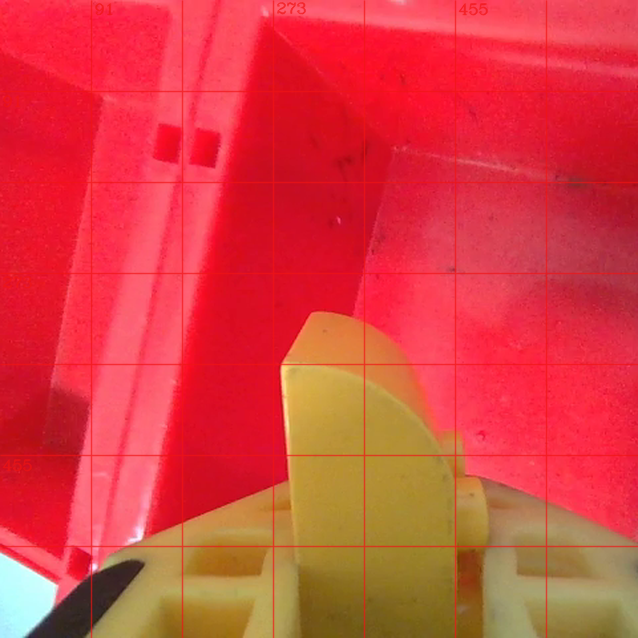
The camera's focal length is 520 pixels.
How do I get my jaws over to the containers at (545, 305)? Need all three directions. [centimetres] I can touch the containers at (545, 305) with my fingertips by moving 4.4 cm right, 0.9 cm up and 6.7 cm forward.
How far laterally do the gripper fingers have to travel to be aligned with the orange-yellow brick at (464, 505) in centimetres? Compared with the fingertips, the orange-yellow brick at (464, 505) sits off to the side by 0.9 cm right.
